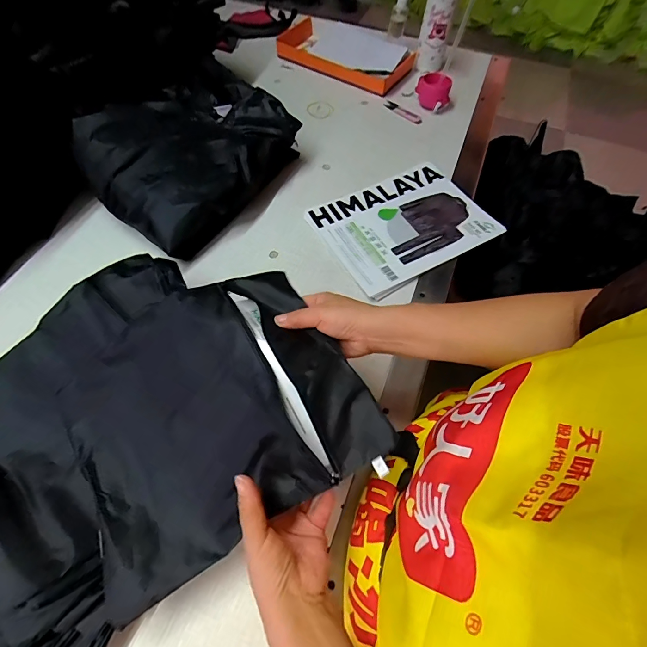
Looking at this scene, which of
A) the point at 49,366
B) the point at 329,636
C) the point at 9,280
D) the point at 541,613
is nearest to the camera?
the point at 541,613

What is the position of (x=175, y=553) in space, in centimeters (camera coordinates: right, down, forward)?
(-14.1, 22.0, 35.5)

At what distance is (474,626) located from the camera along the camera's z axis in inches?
7.10

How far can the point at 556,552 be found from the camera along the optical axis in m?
0.153

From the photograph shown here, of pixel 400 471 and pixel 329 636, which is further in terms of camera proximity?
pixel 400 471

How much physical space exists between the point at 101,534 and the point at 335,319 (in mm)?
317

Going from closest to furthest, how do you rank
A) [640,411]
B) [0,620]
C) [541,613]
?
[541,613], [640,411], [0,620]

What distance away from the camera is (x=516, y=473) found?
0.205 m

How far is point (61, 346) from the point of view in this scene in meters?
0.452

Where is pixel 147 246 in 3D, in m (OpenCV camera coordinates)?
(-0.288, -0.127, 0.598)

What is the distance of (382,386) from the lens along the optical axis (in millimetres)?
582

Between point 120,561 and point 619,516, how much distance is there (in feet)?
1.321

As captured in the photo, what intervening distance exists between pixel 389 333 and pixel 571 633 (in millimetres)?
259

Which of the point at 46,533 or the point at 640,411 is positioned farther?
the point at 46,533

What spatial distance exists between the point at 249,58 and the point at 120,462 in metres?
0.941

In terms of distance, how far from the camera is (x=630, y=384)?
0.193 metres

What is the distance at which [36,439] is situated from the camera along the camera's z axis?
1.360 feet

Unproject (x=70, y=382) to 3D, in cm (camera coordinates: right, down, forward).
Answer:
(-30.0, 7.0, 43.6)

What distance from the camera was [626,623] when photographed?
0.126 metres

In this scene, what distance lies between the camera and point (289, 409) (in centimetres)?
35.3

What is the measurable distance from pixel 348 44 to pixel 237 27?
0.351m

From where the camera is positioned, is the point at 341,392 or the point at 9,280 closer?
the point at 341,392

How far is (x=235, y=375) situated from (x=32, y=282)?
17.46 inches
